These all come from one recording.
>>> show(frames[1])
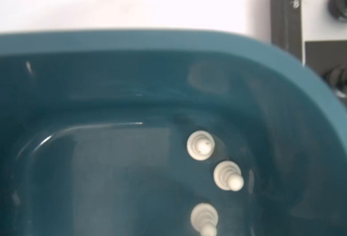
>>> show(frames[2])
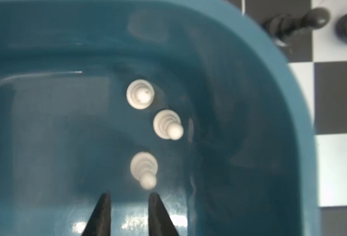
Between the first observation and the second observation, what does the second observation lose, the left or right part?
left
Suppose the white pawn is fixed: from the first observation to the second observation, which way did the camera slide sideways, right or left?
right
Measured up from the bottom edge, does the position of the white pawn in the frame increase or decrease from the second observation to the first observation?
decrease
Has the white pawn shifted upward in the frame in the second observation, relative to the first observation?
yes
